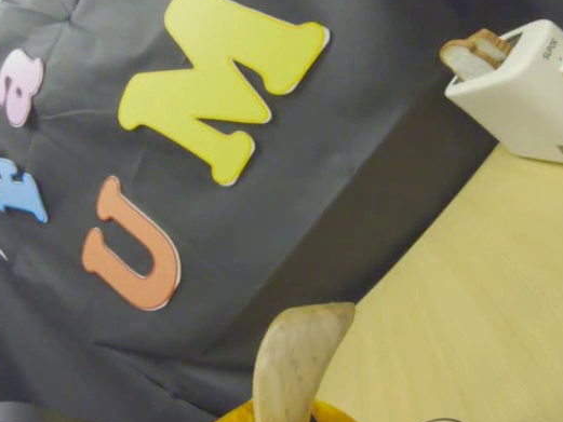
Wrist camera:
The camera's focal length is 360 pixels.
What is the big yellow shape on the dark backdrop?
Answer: It looks like a letter M.
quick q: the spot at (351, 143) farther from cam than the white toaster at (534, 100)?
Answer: yes
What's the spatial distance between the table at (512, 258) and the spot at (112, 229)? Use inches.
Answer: approx. 32.3 inches
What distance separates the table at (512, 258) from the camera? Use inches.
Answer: approx. 14.6 inches
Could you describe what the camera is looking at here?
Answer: The view is tilted and shows a pale wooden surface next to a dark, creased backdrop with colourful letters on it. A white toaster holding bread stands on the wooden surface. A pale, curved object with yellow-orange parts beside it pokes in from the bottom edge.
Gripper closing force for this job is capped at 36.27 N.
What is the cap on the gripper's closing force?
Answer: 36.27 N
